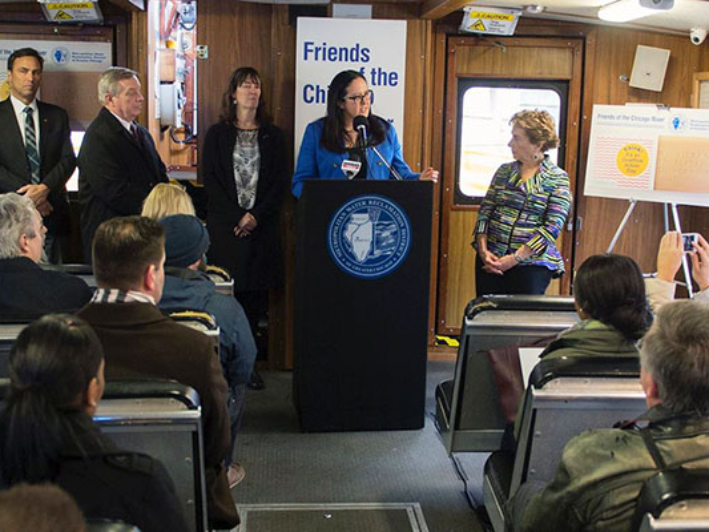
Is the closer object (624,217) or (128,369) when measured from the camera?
(128,369)

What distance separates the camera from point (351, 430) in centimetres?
507

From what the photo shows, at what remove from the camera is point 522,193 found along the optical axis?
209 inches

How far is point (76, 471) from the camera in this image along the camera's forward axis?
1.96 metres

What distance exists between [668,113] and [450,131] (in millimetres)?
1489

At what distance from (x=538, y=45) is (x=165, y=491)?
5350 millimetres

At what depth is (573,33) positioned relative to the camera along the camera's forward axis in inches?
264

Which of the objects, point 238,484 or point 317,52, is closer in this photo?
point 238,484

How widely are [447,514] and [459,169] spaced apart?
11.0ft

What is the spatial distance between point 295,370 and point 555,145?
1886 mm

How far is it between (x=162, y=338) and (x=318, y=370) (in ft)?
7.15

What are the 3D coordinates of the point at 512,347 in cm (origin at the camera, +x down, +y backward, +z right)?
(30, -348, 58)

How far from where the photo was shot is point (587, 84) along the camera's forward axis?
6773mm

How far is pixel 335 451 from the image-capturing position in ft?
15.8

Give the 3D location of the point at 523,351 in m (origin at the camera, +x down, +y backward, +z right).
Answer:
(0.30, -3.35, 0.59)

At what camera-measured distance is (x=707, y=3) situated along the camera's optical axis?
5.64m

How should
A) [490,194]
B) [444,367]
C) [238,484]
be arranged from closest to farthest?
1. [238,484]
2. [490,194]
3. [444,367]

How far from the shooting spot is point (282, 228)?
6114 millimetres

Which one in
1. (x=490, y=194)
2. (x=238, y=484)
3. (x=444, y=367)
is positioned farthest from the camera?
(x=444, y=367)

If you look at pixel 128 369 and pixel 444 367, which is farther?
pixel 444 367

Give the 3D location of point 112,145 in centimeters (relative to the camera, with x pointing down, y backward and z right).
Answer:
(-69, -549, -138)

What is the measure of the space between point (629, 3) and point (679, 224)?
180 cm

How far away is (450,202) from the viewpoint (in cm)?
686
